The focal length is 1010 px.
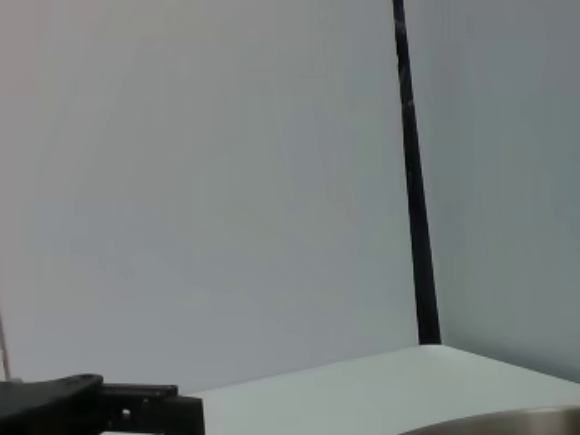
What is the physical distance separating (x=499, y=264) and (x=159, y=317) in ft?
1.071

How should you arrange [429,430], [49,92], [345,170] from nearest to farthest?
1. [429,430]
2. [49,92]
3. [345,170]

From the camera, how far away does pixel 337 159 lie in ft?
3.334

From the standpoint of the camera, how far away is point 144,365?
957 millimetres

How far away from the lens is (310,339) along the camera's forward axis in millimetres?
1025

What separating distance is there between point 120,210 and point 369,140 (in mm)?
262

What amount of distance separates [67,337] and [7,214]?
12.2 centimetres

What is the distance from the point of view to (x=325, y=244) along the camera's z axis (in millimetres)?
1021

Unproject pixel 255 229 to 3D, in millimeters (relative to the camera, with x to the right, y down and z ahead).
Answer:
(-33, 11, 989)

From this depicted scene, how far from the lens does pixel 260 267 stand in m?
0.995

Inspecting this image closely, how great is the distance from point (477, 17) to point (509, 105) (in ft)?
0.296

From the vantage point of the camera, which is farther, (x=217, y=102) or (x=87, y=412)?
(x=217, y=102)

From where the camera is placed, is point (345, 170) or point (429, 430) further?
point (345, 170)

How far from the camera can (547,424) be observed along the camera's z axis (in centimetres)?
46.9

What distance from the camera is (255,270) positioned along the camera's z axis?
0.994 meters

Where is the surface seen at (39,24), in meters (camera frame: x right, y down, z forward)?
(-0.211, -0.163, 0.894)

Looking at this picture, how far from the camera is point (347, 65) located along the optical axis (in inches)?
39.84

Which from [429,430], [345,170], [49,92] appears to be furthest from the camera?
[345,170]

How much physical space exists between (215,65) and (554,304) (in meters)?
0.380

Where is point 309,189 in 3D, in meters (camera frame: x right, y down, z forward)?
(0.019, -0.028, 1.008)

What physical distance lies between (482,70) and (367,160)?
0.161 meters

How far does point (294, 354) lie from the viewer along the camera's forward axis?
3.343 ft
